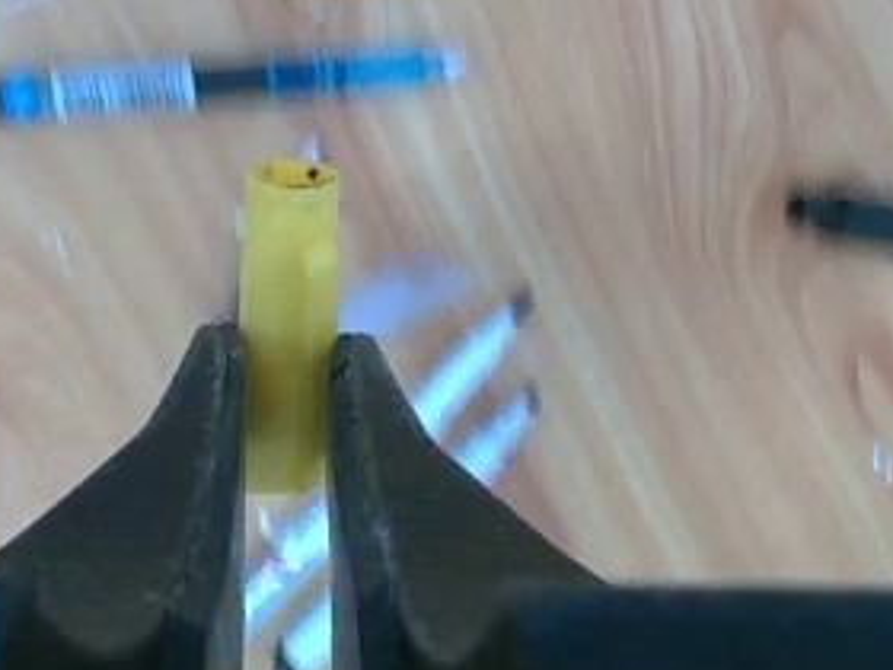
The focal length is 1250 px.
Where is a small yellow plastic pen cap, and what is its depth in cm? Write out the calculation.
Location: (295, 199)
Edges: (290, 161), (290, 492)
Apparent size = 492 − 161 = 331 px
Actual size ≈ 3.8 cm
Distance = focal length × actual size ÷ apparent size = 1250 × 3.8 ÷ 331 = 14.4 cm
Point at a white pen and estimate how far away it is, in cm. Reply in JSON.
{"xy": [508, 432], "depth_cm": 28.3}
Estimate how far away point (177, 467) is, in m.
0.100
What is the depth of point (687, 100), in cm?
29.2
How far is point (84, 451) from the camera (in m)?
0.277
